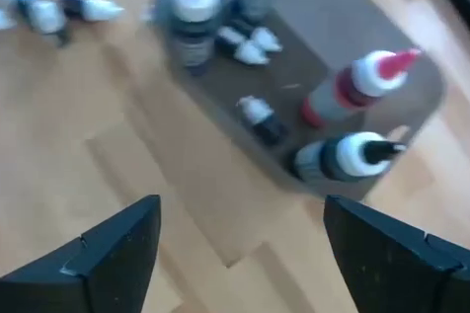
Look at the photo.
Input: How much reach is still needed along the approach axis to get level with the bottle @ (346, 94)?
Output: 13.6 centimetres
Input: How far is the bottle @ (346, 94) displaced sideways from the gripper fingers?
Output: Right 7.9 centimetres
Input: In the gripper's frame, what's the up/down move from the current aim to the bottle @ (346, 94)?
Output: Up 1.8 centimetres
